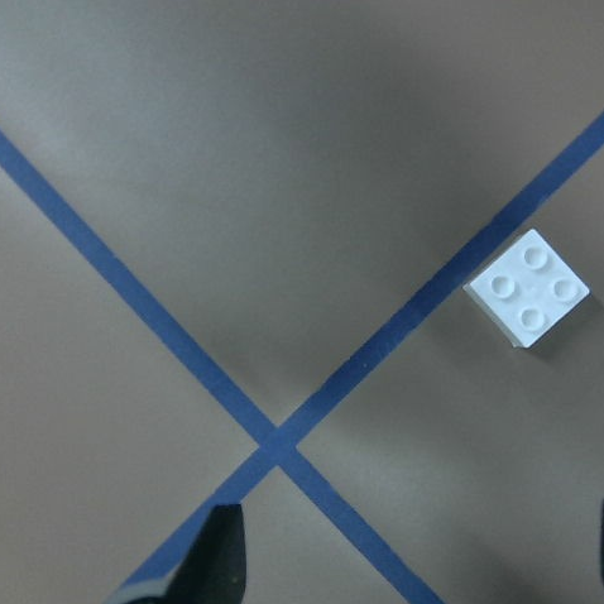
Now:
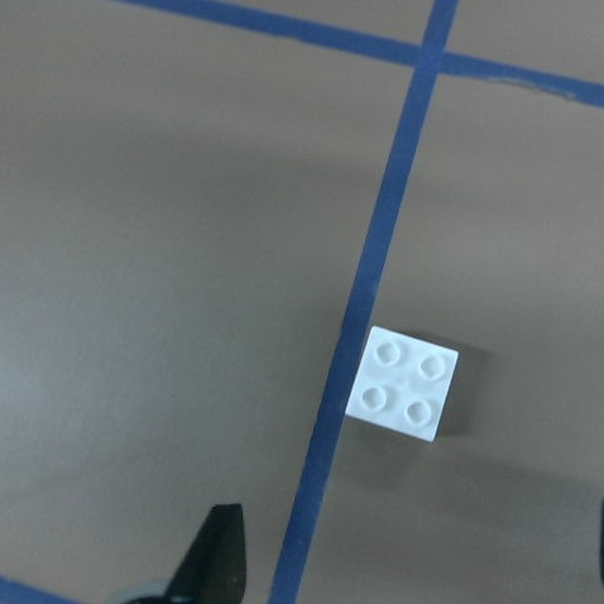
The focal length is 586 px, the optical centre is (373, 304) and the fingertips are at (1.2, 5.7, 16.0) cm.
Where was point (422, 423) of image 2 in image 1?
[529, 329]
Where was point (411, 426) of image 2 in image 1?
[519, 325]
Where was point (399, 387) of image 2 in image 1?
[526, 290]
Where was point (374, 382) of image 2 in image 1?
[509, 273]
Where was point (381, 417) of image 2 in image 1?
[497, 305]
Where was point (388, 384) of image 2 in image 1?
[519, 282]
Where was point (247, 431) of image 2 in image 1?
[370, 254]
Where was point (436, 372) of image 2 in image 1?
[564, 295]
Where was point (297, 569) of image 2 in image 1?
[347, 386]
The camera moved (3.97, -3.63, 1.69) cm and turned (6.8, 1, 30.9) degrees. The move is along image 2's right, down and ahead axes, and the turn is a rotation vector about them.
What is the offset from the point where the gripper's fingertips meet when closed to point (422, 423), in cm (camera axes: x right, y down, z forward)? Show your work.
Match in image 1: (529, 329)
Lens distortion: small
With the camera's turn undone = (529, 329) rotated by (-6.8, -1, -30.9) degrees = (528, 314)
Shift in y = 314 − 423 = -109 px
Pixels from centre = 314 − 304 = 10 px
Depth = (focal length × move down − pixels from centre × move ahead) / shift = (586 × (-3.63) − 10 × 1.69) / (-109) = (-2127.18 − 16.9) / (-109) = -2144.08 / (-109) = 19.7 cm
Right of the camera = (x − centre x) × depth / focal length = (422 − 373) × 19.7 / 586 = 1.6 cm
Down from the camera = (y − centre y) × depth / focal length = (423 − 304) × 19.7 / 586 = 4.0 cm
From the fingertips = (right, down, depth) − fingertips = (1.6, 4.0, 19.7) − (1.2, 5.7, 16.0) = (0.4, -1.7, 3.7) cm
Between the fingers? no
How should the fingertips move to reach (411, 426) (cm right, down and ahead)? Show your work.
Match in image 1: (519, 325)
Lens distortion: small
With the camera's turn undone = (519, 325) rotated by (-6.8, -1, -30.9) degrees = (517, 316)
Shift in y = 316 − 426 = -110 px
Pixels from centre = 316 − 304 = 12 px
Depth = (focal length × move down − pixels from centre × move ahead) / shift = (586 × (-3.63) − 12 × 1.69) / (-110) = (-2127.18 − 20.28) / (-110) = -2147.46 / (-110) = 19.5 cm
Right of the camera = (x − centre x) × depth / focal length = (411 − 373) × 19.5 / 586 = 1.3 cm
Down from the camera = (y − centre y) × depth / focal length = (426 − 304) × 19.5 / 586 = 4.1 cm
From the fingertips = (right, down, depth) − fingertips = (1.3, 4.1, 19.5) − (1.2, 5.7, 16.0) = (0.1, -1.6, 3.5) cm
Between the fingers? no
